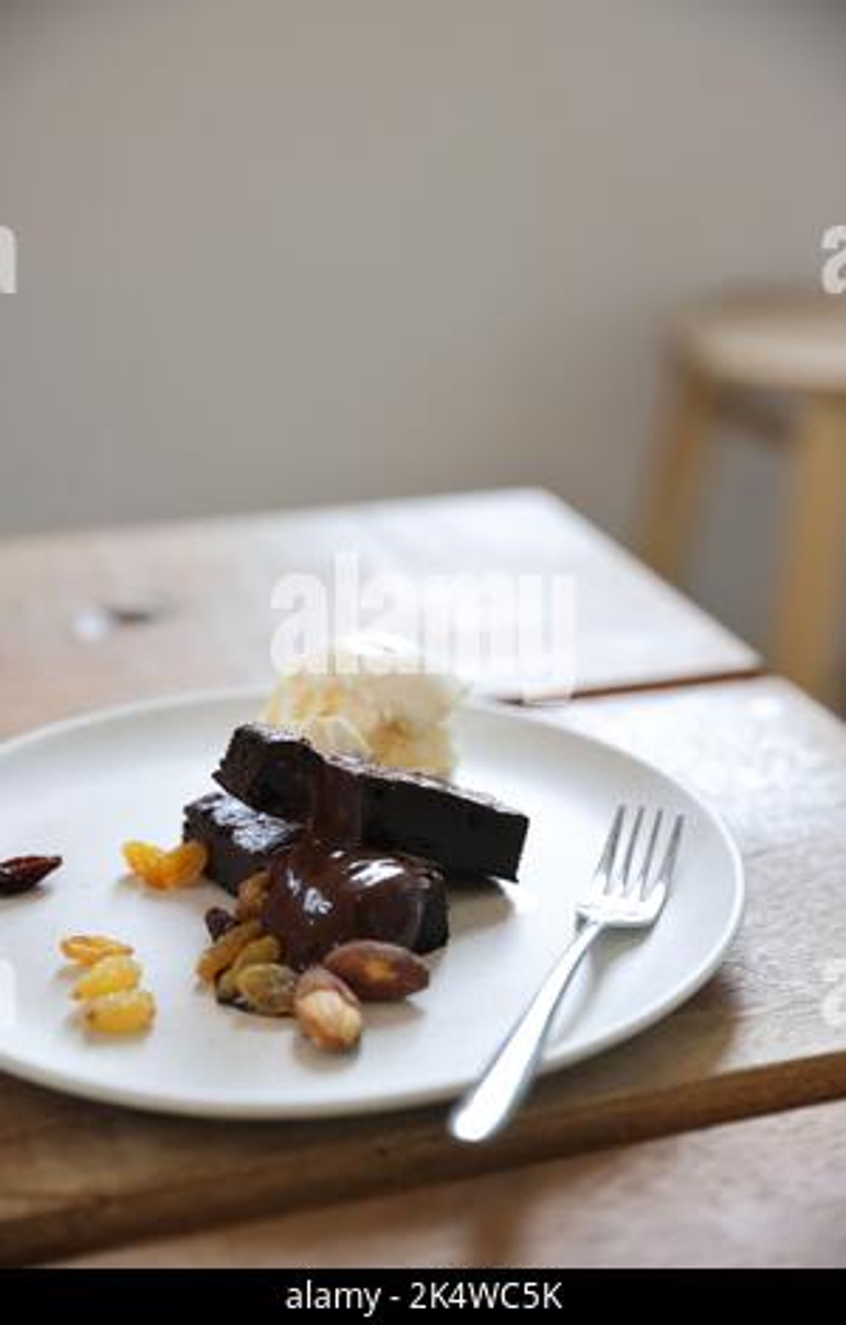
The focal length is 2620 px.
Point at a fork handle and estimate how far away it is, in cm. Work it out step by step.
Pixel: (517, 1052)
Endpoints: (466, 1140), (596, 923)
Size in pixels = sqrt((596 - 466)^2 + (1140 - 923)^2) = 253 px
True size ≈ 6.6 cm
Depth = focal length * true size / size in pixels = 2620 * 6.6 / 253 = 68.3 cm
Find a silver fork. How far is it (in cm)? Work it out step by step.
Pixel: (593, 914)
Endpoints: (463, 1140), (664, 816)
Size in pixels = sqrt((664 - 463)^2 + (1140 - 816)^2) = 381 px
True size ≈ 11.3 cm
Depth = focal length * true size / size in pixels = 2620 * 11.3 / 381 = 77.7 cm
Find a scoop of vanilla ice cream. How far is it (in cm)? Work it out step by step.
Pixel: (370, 703)
Endpoints: (277, 683), (449, 720)
Size in pixels = sqrt((449 - 277)^2 + (720 - 683)^2) = 176 px
True size ≈ 5.7 cm
Depth = focal length * true size / size in pixels = 2620 * 5.7 / 176 = 84.9 cm
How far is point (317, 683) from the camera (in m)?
0.850
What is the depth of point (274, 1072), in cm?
70.1
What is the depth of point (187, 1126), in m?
0.701
